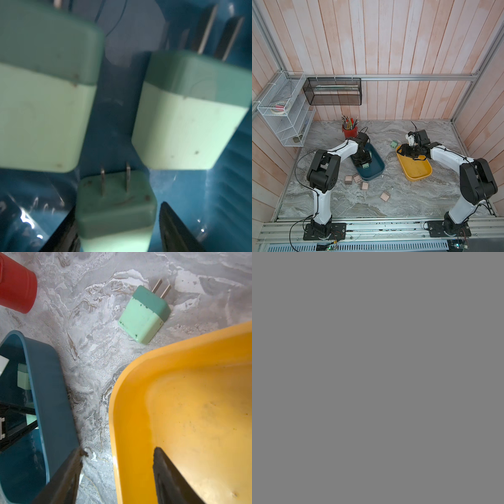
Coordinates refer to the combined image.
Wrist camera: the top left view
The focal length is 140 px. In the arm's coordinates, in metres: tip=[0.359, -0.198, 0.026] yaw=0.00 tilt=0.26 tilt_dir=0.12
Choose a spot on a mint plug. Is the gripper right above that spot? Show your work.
Mint plug: at (115, 216)
Spot straight below the gripper: (121, 208)
Gap right in the image: about -0.008 m
Gap up in the image: about 0.020 m, ignoring height (the point only appears below the landing spot because of the viewpoint)
Image right, in the arm's axes = (cos(yaw), sin(yaw)) = (cos(0.00), sin(0.00)) = (1.000, 0.000)
Image up, in the arm's axes = (-sin(yaw), cos(yaw)) = (0.000, 1.000)
Move = gap right * image right + gap up * image up = -0.008 * (1.000, 0.000) + 0.020 * (0.000, 1.000) = (-0.008, 0.020) m
New position = tip + move = (0.359, -0.198) + (-0.008, 0.020) = (0.351, -0.178) m
Length of the move = sqrt((-0.008)^2 + 0.020^2) = 0.022 m
Lined up (within 0.02 m)? 0.022 >= 0.02, so no
